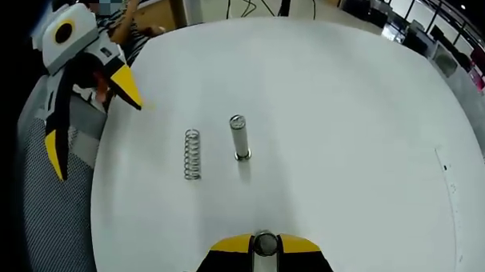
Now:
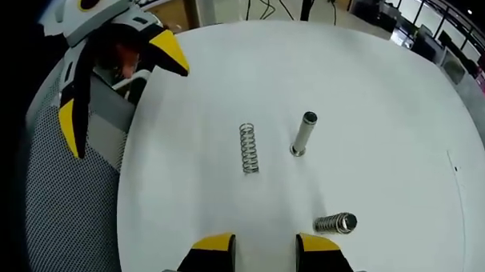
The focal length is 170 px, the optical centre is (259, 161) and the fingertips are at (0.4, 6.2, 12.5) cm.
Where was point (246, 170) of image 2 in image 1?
[188, 177]
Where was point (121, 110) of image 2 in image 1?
[94, 120]
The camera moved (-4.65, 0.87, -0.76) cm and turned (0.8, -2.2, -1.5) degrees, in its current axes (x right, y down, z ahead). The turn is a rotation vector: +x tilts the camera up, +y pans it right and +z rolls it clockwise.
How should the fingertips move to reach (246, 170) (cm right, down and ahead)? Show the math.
In image 1: (188, 177)
Lens distortion: small
With the camera's turn undone = (188, 177) rotated by (-0.8, 2.2, 1.5) degrees = (195, 177)
Shift in x = 195 - 246 = -51 px
Pixels from centre = 195 - 259 = -64 px
Depth = (focal length * move right - pixels from centre * move ahead) / shift = (170 * (-4.65) - (-64) * (-0.76)) / (-51) = (-790.5 - 48.64) / (-51) = -839.14 / (-51) = 16.5 cm
Right of the camera = (x - centre x) * depth / focal length = (246 - 259) * 16.5 / 170 = -1.3 cm
Down from the camera = (y - centre y) * depth / focal length = (170 - 161) * 16.5 / 170 = 0.9 cm
Offset = (right, down, depth) - fingertips = (-1.3, 0.9, 16.5) - (0.4, 6.2, 12.5) = (-1.7, -5.3, 4.0) cm
Between the fingers? no
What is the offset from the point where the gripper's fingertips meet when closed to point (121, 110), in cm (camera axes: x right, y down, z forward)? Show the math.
In image 1: (94, 120)
Lens distortion: too large to triangulate
Depth: about 19.1 cm
Right of the camera: about -21.6 cm
Down from the camera: about -8.0 cm
Offset = (right, down, depth) - fingertips = (-21.6, -8.0, 19.1) - (0.4, 6.2, 12.5) = (-22.0, -14.2, 6.6) cm
Between the fingers? no
